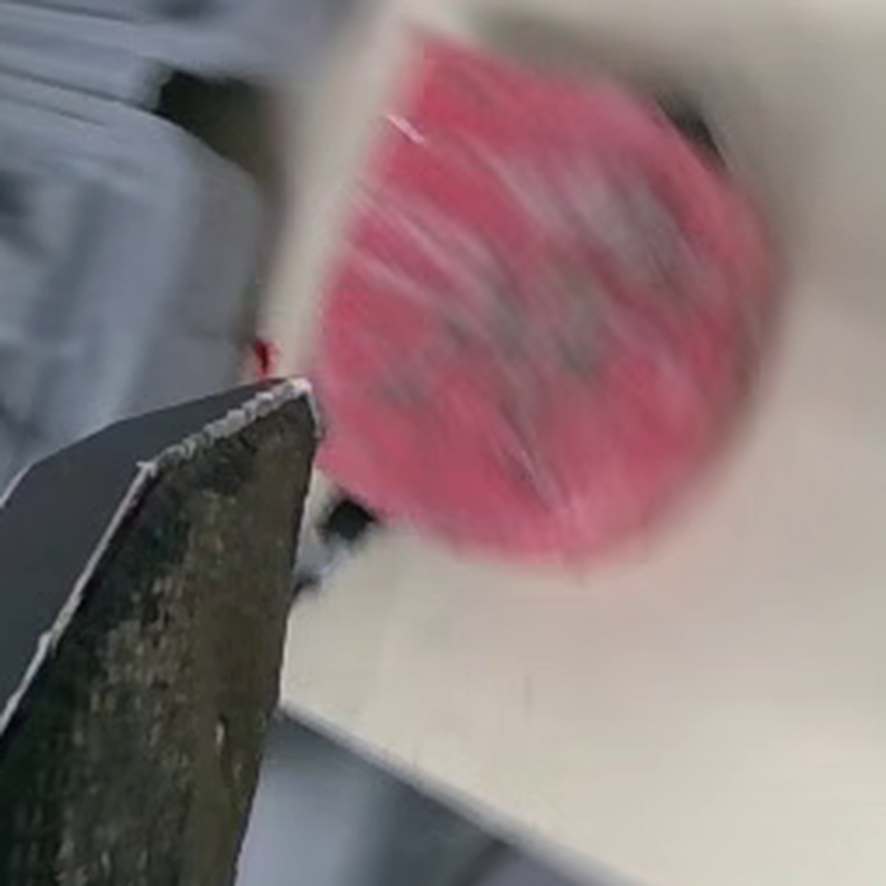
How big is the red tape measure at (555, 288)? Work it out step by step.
Physical size ~ 6.1 cm
Opposite edges: (465, 548), (625, 88)
Size in the image = sqrt((625 - 465)**2 + (548 - 88)**2) = 487 px
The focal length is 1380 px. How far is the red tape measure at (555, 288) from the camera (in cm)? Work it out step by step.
Distance from the camera = focal length * physical size / size in the image = 1380 * 6.1 / 487 = 17.3 cm
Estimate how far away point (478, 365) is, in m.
0.17
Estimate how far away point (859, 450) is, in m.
0.16
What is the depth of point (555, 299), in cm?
17.1
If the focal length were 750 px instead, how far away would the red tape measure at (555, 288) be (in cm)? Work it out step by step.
Distance from the camera = focal length * physical size / size in the image = 750 * 6.1 / 487 = 9.4 cm
